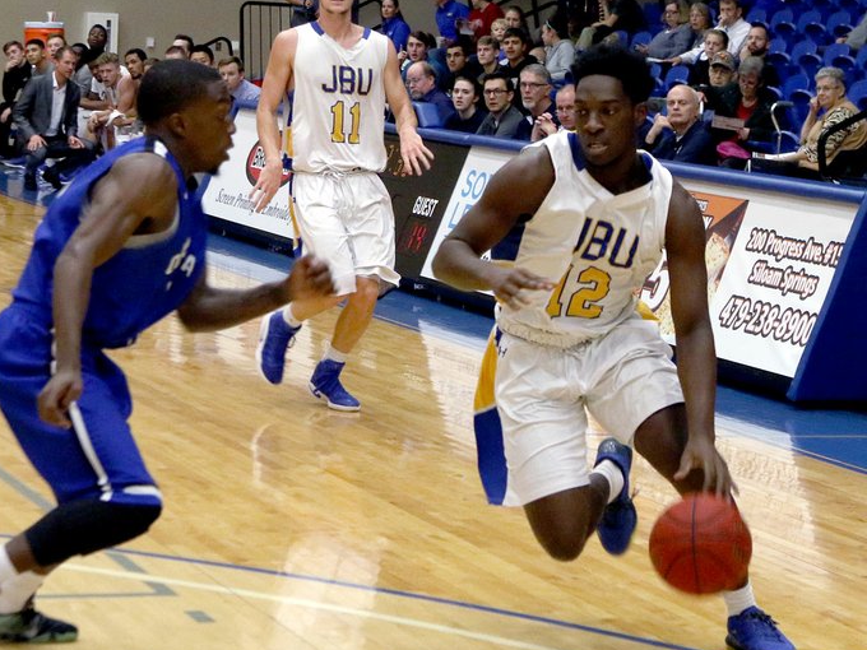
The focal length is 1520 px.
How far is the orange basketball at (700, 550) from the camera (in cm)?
416.8
